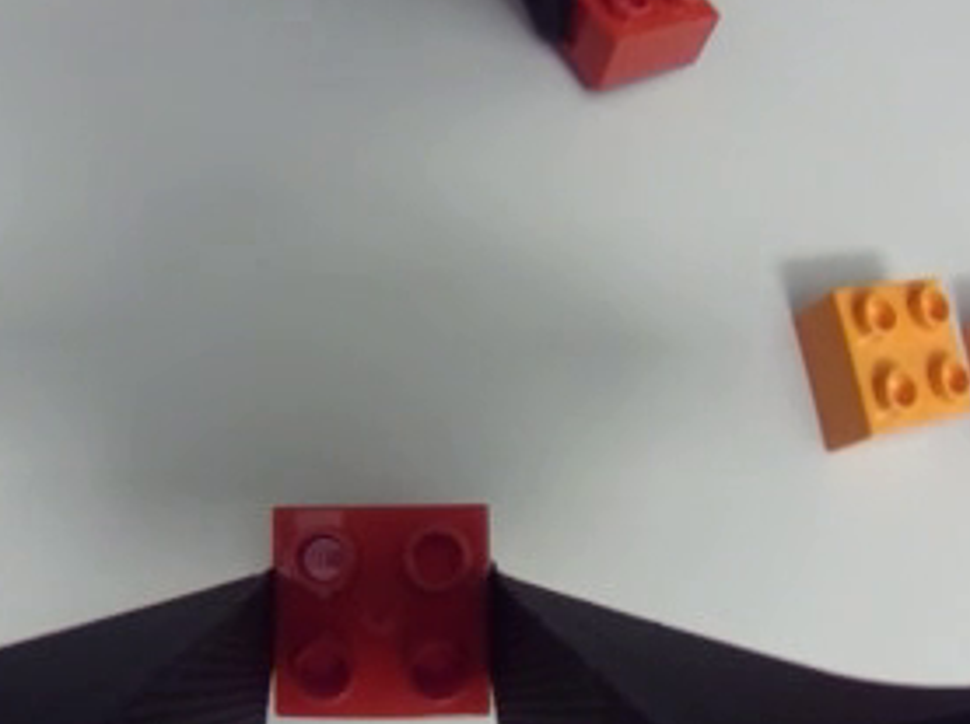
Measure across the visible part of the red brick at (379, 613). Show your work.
Actual size ≈ 3.2 cm
Edge pixels: (379, 505), (379, 718)
Apparent size = 718 − 505 = 213 px
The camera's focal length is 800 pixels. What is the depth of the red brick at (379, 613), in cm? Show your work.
Distance from the camera = focal length × actual size / apparent size = 800 × 3.2 / 213 = 12.0 cm
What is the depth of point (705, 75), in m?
0.18
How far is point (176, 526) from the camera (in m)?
0.15
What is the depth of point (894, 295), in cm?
14.4
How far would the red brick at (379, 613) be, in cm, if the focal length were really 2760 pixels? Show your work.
Distance from the camera = focal length × actual size / apparent size = 2760 × 3.2 / 213 = 41.5 cm
